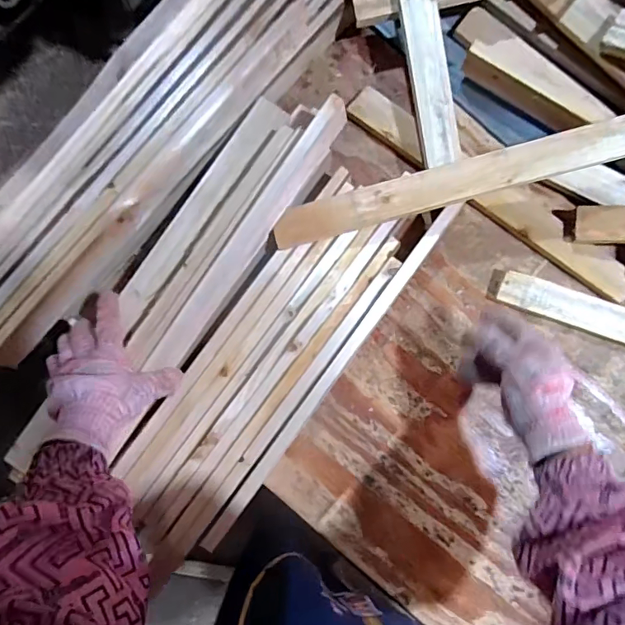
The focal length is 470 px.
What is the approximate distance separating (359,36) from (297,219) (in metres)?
0.254

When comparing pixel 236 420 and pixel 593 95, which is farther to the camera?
pixel 593 95

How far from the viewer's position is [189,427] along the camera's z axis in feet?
1.739

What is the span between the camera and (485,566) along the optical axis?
0.525 metres

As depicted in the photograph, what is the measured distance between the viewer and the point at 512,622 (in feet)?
1.668

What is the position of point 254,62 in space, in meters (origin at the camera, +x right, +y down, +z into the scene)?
(-0.061, -0.265, 0.552)

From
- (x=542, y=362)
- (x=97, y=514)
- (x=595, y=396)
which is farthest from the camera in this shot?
(x=595, y=396)

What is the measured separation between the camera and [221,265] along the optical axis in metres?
0.527

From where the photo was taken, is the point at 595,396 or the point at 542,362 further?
the point at 595,396

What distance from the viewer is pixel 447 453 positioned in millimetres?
544

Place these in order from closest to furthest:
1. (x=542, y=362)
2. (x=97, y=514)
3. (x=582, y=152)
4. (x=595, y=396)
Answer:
(x=97, y=514)
(x=542, y=362)
(x=582, y=152)
(x=595, y=396)

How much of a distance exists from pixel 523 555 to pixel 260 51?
22.38 inches

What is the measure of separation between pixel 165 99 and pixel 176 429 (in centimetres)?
36.1

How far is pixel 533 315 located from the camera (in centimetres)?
55.7

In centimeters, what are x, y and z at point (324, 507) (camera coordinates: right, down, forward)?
(1.5, 23.8, 54.3)

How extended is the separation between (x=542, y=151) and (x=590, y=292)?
0.595 feet

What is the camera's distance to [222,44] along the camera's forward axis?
1.804 ft

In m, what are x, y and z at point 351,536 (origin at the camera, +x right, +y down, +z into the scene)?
(0.048, 0.272, 0.537)

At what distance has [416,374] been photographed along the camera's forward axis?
56.0 cm

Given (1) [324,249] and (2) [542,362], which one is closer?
(2) [542,362]

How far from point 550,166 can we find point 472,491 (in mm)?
371

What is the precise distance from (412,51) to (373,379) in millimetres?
369

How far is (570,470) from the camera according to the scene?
36.3 cm
